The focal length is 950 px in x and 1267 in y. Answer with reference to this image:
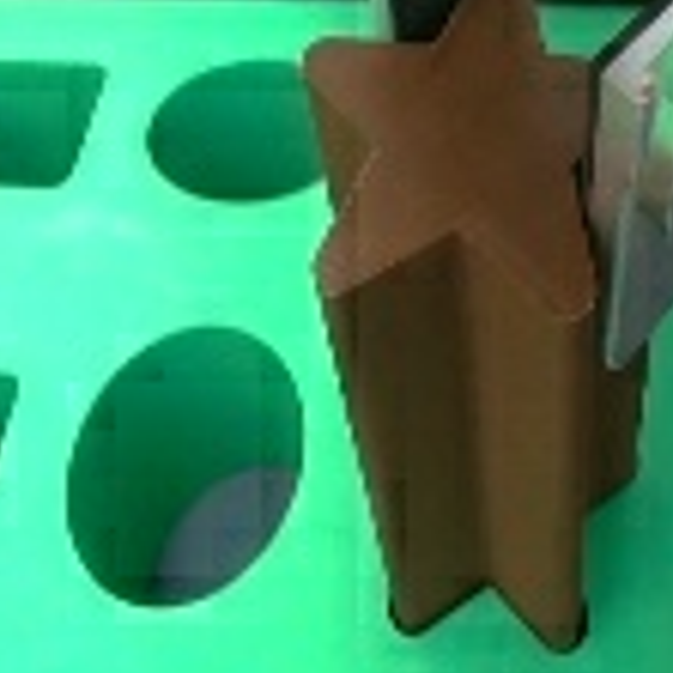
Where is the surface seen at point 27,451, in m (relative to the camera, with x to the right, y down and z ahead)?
(-0.067, 0.019, 0.221)

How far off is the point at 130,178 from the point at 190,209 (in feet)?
0.064

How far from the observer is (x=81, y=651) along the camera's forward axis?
19.7 cm

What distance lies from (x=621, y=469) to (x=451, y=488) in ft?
0.135

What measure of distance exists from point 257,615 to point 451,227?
0.297 feet

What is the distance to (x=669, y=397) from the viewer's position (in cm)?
19.1

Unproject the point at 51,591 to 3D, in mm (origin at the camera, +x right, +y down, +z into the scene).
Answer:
(-58, 40, 204)

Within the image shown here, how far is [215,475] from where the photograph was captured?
10.24 inches

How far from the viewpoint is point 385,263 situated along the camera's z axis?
12.2 cm

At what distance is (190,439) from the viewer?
25.0cm

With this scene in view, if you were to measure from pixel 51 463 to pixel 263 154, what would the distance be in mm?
101

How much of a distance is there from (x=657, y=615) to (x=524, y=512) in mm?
41

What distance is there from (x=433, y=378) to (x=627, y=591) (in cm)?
6.5

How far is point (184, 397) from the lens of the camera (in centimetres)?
24.1

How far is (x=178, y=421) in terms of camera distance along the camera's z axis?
0.244 meters

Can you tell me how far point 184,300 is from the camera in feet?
0.757

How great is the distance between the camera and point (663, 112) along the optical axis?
0.101 meters

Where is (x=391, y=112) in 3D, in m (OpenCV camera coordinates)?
(0.008, -0.024, 0.138)
